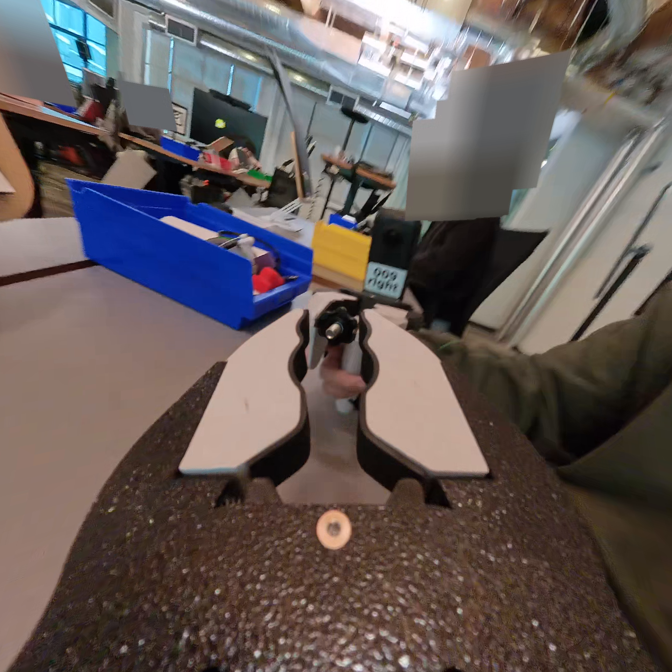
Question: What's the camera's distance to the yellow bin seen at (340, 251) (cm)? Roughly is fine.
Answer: The yellow bin seen at (340, 251) sits about 79 centimeters away.

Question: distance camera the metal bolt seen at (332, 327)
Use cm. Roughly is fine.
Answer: Looks like 16 centimeters.

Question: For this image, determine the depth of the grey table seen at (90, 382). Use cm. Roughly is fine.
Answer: Estimated at 24 centimeters.

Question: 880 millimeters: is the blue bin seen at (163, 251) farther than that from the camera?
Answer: No.

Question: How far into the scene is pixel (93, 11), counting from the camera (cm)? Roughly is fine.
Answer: Depth: 464 centimeters.

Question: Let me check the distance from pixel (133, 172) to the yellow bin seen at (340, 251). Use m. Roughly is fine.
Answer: About 3.10 meters.

